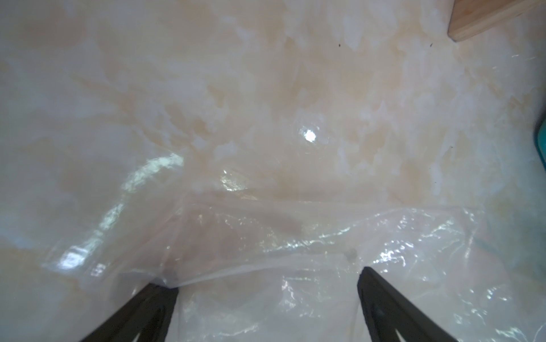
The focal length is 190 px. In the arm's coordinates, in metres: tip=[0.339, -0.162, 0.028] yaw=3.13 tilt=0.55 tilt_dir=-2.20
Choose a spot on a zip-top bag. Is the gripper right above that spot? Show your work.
Zip-top bag: at (266, 246)
Spot straight below the gripper: (259, 259)
Gap right in the image ≈ 0.004 m
Gap up in the image ≈ 0.007 m
Image right, in the arm's axes = (cos(yaw), sin(yaw)) = (cos(3.13), sin(3.13)) = (-1.000, 0.012)
Image up, in the arm's axes = (-sin(yaw), cos(yaw)) = (-0.012, -1.000)
Move = gap right × image right + gap up × image up = 0.004 × (-1.000, 0.012) + 0.007 × (-0.012, -1.000) = (-0.004, -0.007) m
Target = tip + move = (0.339, -0.162) + (-0.004, -0.007) = (0.335, -0.169) m
Length of the move = √((-0.004)² + (-0.007)²) = 0.008 m
Lined up (within 0.02 m)? 0.008 < 0.02, so yes
